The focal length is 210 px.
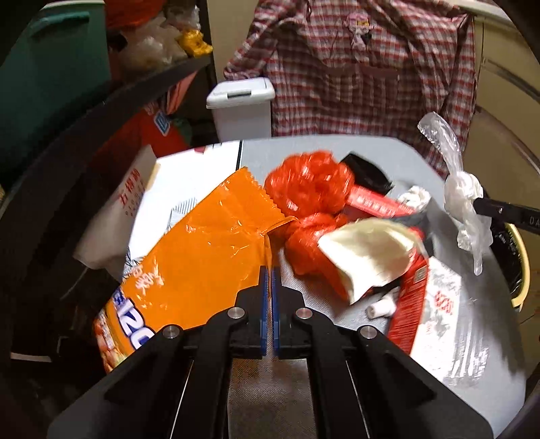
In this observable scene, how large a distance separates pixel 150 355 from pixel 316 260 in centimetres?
12.5

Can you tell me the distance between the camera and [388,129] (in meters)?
0.687

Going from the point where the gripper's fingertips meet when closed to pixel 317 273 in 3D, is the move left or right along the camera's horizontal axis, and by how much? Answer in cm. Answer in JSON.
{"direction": "right", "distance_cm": 4.3}

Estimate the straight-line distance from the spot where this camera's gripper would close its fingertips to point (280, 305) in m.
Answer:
0.045

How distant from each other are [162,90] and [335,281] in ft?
1.203

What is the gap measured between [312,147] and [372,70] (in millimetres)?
529

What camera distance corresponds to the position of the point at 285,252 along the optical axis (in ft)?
0.622

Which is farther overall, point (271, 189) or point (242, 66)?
point (242, 66)

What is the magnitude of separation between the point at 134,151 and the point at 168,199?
0.171 m

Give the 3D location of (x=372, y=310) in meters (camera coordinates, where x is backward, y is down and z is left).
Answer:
(-0.150, 0.077, -0.087)

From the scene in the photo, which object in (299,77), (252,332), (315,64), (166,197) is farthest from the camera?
(299,77)

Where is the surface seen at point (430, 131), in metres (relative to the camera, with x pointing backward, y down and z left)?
(-0.180, -0.107, -0.195)

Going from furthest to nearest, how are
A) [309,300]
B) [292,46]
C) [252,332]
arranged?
1. [292,46]
2. [309,300]
3. [252,332]

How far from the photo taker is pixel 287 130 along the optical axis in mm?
761

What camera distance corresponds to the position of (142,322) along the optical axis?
12.7cm

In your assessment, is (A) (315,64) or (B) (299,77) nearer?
(A) (315,64)

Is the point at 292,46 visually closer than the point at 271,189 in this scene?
No

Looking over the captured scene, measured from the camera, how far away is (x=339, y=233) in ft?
0.432

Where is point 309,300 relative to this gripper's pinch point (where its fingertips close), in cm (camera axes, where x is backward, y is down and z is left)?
(-3.9, 3.5, -3.4)

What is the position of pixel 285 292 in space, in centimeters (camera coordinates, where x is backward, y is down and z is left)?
(-9.5, 3.5, -0.7)

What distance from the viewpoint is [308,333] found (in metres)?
0.071

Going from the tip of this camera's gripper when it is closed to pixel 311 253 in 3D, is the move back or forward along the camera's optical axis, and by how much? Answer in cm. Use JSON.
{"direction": "forward", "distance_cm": 2.4}

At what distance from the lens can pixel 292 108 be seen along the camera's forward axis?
28.21 inches

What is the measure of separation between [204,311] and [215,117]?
55.0 cm

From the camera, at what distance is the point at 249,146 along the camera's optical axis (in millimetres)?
336

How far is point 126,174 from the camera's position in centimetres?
26.1

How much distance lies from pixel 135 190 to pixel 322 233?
0.285 meters
